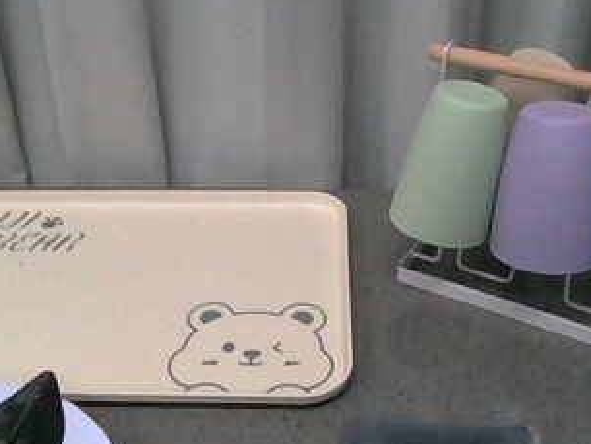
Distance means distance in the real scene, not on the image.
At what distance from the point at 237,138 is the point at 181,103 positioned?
0.063 meters

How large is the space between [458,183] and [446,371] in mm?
135

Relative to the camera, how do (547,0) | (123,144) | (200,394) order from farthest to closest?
(123,144), (547,0), (200,394)

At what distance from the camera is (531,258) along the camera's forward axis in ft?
1.788

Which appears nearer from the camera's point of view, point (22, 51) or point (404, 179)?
point (404, 179)

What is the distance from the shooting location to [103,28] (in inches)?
26.94

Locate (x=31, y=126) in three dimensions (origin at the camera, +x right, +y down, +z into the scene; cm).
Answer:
(-26.1, -9.4, 76.5)

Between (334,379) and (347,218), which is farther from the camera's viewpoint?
(347,218)

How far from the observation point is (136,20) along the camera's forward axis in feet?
2.255

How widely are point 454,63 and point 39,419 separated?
1.842ft

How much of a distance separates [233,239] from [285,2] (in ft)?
0.697

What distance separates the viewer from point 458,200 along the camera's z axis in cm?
56.4

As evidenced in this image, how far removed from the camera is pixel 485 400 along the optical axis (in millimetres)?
518

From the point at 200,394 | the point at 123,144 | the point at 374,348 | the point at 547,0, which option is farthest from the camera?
the point at 123,144

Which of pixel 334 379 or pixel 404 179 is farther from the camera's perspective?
pixel 404 179

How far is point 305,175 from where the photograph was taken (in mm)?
764

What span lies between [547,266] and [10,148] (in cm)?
52.4

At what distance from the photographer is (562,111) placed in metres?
0.530

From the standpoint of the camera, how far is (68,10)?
0.674 metres

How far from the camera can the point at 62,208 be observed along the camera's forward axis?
0.750 metres

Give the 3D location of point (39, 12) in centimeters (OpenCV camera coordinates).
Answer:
(-22.6, -18.5, 68.1)

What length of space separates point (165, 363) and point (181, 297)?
7.9 cm

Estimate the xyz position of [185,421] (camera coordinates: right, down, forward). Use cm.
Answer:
(-7.3, 13.1, 50.8)
